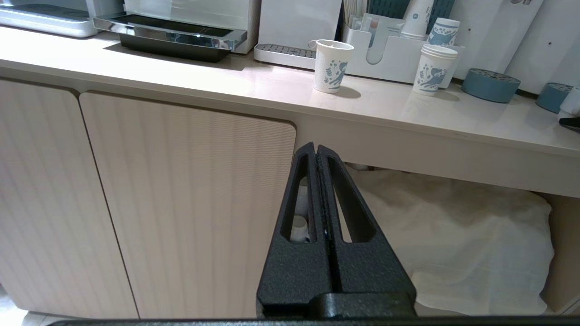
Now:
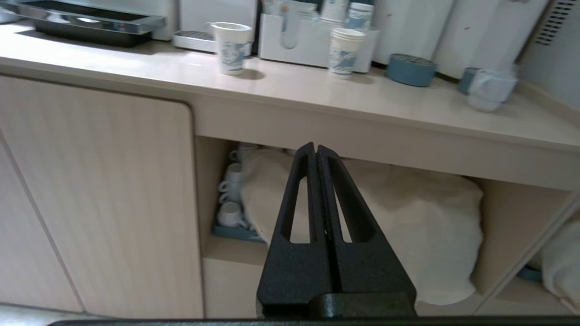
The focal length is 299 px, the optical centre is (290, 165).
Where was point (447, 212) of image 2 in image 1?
[519, 227]
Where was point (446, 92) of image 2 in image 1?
[526, 108]
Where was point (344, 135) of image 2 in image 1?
[449, 156]
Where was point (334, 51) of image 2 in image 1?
[425, 68]
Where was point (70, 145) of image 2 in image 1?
[162, 163]
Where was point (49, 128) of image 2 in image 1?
[144, 146]
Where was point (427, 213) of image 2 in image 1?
[501, 228]
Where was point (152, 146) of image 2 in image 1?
[248, 164]
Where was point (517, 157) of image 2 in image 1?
out of view
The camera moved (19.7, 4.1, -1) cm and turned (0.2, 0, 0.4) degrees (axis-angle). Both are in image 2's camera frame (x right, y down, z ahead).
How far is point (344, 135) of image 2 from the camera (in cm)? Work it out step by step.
Same point in image 1: (449, 156)
Lens distortion: small
Corrected for the turn = (449, 156) rotated by (-0.2, 0, -0.4) degrees = (449, 156)
Disparity in x = 449 - 344 = 105 px
Pixels from centre = 449 - 290 = 159 px
Depth = (focal length · move right - pixels from centre · move ahead) / disparity = (299 · 19.7 - 159 · (-1)) / 105 = (5890.3 - (-159)) / 105 = 6049.3 / 105 = 57.6 cm
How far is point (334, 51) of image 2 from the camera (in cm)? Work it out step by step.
Same point in image 1: (425, 68)
Lens distortion: small
Corrected for the turn = (425, 68) rotated by (-0.2, 0, -0.4) degrees = (424, 68)
Disparity in x = 424 - 334 = 90 px
Pixels from centre = 424 - 290 = 134 px
Depth = (focal length · move right - pixels from centre · move ahead) / disparity = (299 · 19.7 - 134 · (-1)) / 90 = (5890.3 - (-134)) / 90 = 6024.3 / 90 = 66.9 cm
